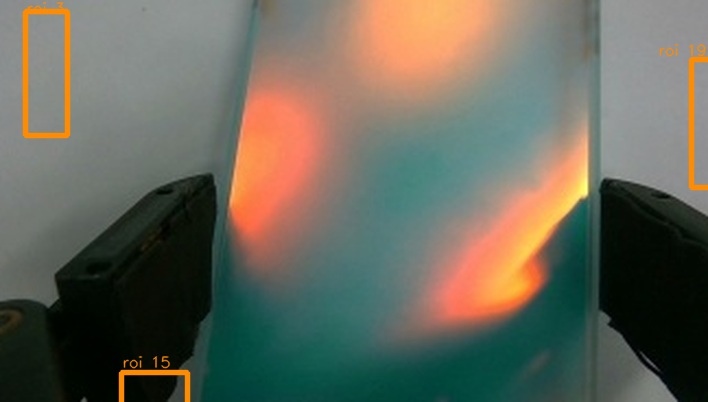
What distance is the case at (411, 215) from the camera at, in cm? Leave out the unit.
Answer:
8.4
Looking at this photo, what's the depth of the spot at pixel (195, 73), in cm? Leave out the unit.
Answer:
10.7
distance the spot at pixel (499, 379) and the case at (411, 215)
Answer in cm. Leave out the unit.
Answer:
3.2
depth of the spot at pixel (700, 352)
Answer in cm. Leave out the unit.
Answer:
6.3
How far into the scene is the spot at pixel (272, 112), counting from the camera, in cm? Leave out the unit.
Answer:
8.9
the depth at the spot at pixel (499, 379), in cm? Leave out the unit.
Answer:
8.1
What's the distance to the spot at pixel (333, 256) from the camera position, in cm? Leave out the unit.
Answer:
8.3
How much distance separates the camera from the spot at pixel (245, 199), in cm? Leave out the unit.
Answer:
8.6
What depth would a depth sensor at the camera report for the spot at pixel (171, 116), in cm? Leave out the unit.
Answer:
10.5
